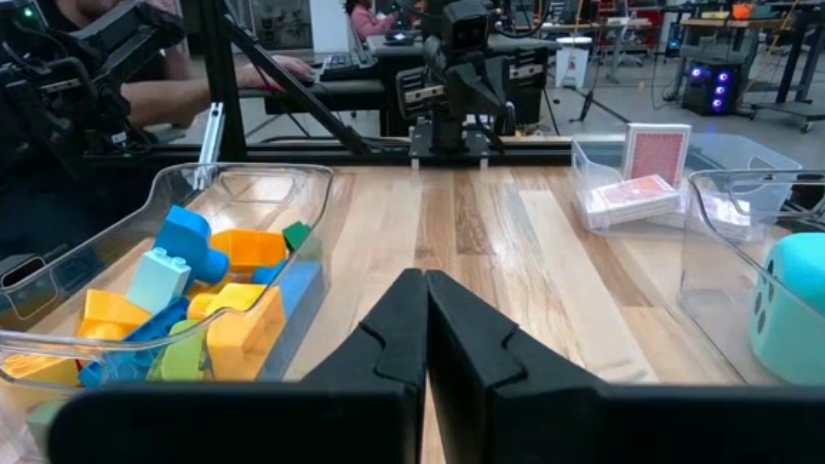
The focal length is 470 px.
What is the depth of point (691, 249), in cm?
42.7
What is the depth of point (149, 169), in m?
0.89
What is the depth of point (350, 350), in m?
0.07
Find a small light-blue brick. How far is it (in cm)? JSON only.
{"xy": [163, 271], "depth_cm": 32.4}
